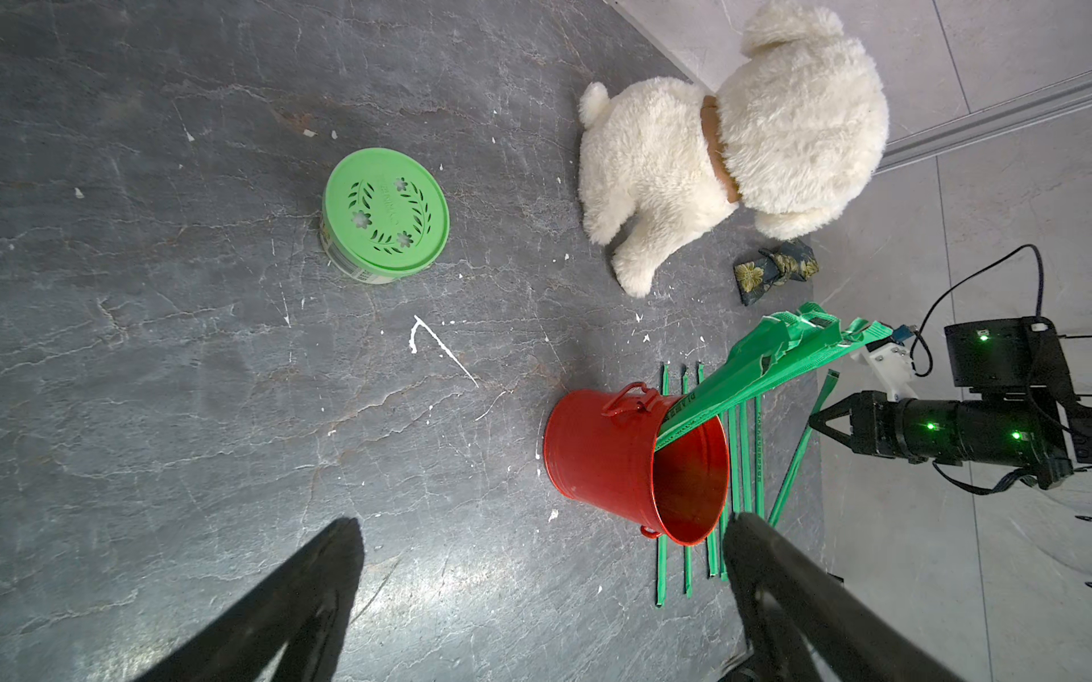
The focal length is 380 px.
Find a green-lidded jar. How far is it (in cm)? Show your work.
Position in the image: (384, 207)
Edge pixels: (322, 211), (449, 221)
Size in pixels = √((449 − 322)² + (221 − 211)²) = 127 px
Real size ≈ 6.8 cm
Distance from the camera = focal length × real size ÷ size in pixels = 380 × 6.8 ÷ 127 = 20.3 cm
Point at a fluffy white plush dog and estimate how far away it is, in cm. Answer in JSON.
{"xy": [798, 109], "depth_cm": 25.8}
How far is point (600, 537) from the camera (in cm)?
35.6
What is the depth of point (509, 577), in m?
0.296
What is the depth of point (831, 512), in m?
0.725
